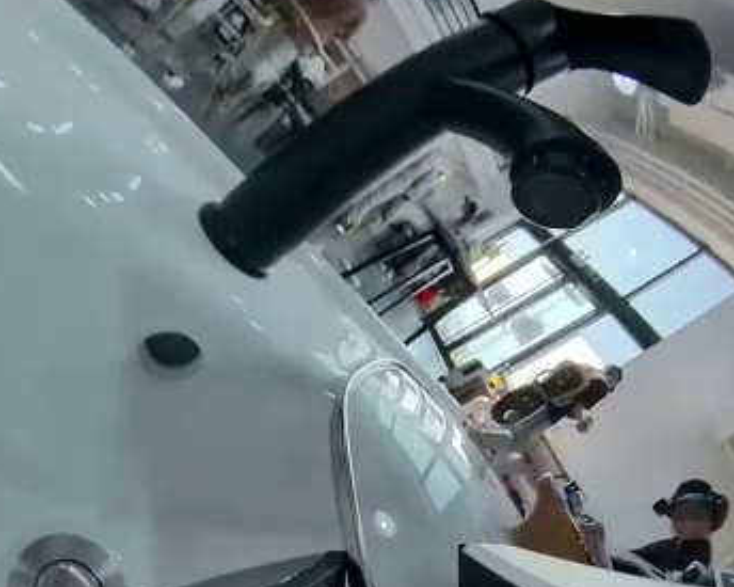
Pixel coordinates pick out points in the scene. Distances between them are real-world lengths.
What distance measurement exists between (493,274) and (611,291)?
1893 millimetres

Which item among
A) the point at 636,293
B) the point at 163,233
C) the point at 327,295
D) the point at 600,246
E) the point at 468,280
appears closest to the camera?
the point at 163,233

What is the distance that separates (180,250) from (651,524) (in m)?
3.800

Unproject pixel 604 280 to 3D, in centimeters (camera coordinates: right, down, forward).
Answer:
(339.8, -37.1, 403.9)

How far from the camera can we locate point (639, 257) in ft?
12.968

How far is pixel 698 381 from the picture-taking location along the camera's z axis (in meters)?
2.340

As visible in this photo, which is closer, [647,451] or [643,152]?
[647,451]

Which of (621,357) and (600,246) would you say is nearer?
(621,357)

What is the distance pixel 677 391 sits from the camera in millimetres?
2419

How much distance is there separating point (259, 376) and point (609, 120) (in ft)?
25.757

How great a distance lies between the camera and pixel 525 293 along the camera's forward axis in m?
4.677

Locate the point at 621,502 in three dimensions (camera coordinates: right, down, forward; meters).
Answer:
(2.478, 1.874, 2.065)

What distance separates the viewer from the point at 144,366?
0.098 m

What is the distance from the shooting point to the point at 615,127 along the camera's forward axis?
199.75 inches

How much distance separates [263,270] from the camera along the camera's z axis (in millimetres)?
167

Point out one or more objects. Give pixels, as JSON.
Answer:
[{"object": "drain", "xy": [60, 579]}]

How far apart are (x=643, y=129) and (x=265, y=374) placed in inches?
273.89

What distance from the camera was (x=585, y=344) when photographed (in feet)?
11.983
